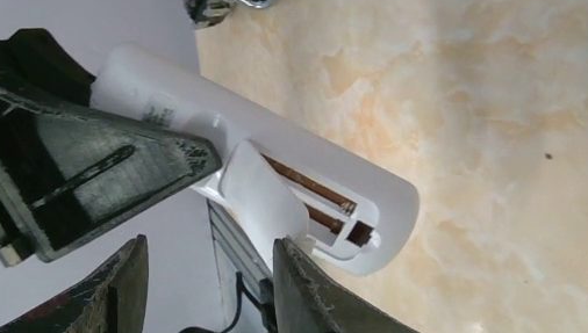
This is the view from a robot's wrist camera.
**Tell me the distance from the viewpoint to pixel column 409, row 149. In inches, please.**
11.4 inches

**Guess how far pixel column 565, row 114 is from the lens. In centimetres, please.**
20.1 centimetres

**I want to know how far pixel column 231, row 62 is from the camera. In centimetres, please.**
51.5 centimetres

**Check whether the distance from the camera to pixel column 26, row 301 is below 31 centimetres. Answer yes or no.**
No

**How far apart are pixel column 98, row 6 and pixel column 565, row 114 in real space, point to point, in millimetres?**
545 millimetres

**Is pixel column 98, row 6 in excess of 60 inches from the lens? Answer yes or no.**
No

